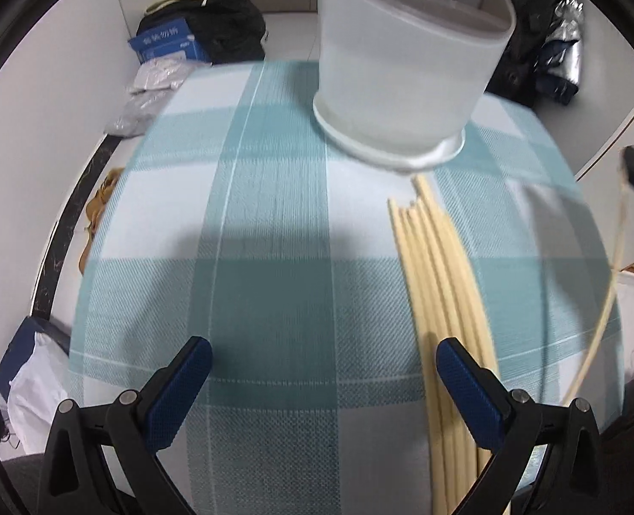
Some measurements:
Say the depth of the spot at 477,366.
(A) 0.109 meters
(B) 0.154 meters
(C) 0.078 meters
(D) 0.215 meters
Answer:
(C)
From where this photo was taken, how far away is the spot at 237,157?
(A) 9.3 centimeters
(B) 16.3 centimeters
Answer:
(B)
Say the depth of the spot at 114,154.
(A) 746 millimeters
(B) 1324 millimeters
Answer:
(A)
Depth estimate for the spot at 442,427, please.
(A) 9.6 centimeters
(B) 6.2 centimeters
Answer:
(A)
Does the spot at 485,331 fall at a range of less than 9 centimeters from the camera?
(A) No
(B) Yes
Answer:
(A)
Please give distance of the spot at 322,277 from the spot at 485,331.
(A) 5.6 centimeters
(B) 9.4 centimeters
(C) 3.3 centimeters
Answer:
(B)
